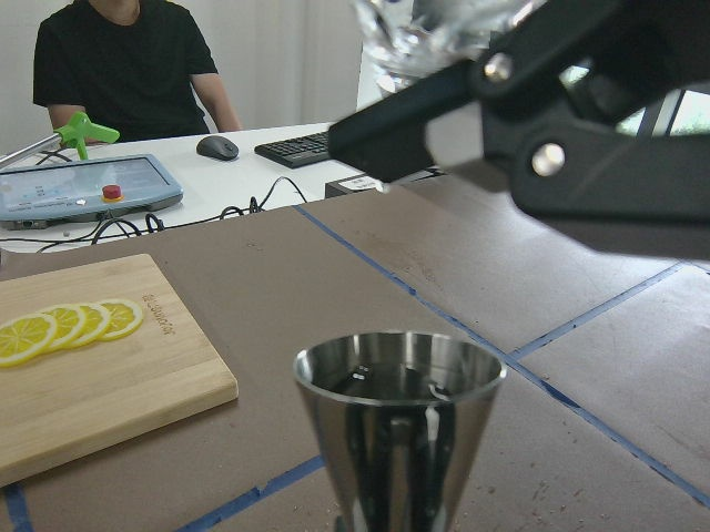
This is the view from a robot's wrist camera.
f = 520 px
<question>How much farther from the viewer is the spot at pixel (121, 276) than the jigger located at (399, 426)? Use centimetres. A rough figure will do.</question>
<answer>The gap is 42cm.</answer>
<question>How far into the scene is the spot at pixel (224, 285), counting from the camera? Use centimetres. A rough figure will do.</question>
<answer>56cm, roughly.</answer>
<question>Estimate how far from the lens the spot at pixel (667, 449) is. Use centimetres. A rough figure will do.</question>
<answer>It's roughly 41cm from the lens.</answer>
